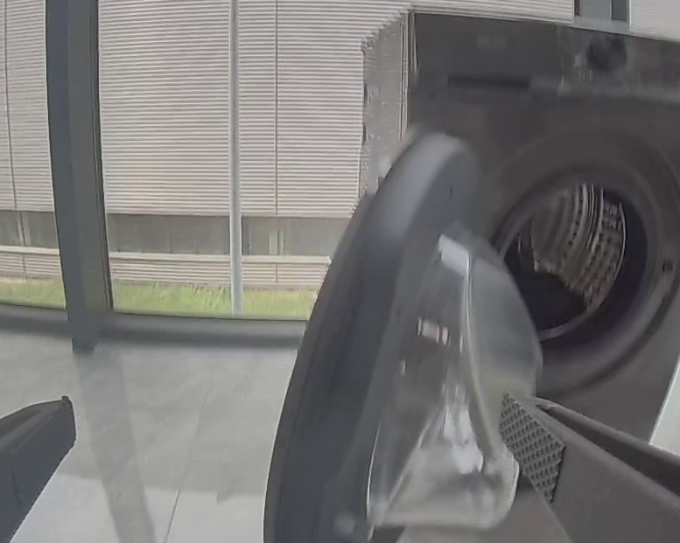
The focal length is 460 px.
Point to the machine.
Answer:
[558, 205]

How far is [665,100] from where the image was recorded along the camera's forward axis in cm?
58.7

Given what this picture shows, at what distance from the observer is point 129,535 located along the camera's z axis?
2.316 feet

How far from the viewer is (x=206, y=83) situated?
3.652 feet

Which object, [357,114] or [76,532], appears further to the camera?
[357,114]

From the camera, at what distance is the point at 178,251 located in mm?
1282

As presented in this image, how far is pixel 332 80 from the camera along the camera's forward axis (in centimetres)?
114.6

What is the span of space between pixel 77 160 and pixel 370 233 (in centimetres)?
106.2

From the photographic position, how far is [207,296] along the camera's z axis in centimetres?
134.4

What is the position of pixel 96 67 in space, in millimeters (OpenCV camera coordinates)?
(-667, -547, 1049)

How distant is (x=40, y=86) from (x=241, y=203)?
683 millimetres

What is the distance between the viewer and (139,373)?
3.791 feet

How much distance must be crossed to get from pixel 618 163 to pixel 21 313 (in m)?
1.59

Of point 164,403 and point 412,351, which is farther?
point 164,403

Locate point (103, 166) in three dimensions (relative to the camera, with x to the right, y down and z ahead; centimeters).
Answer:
(-67.4, -28.5, 116.5)

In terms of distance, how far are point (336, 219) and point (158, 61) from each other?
66.8 cm

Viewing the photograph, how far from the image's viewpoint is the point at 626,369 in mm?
775

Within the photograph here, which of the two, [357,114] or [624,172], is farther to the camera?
[357,114]
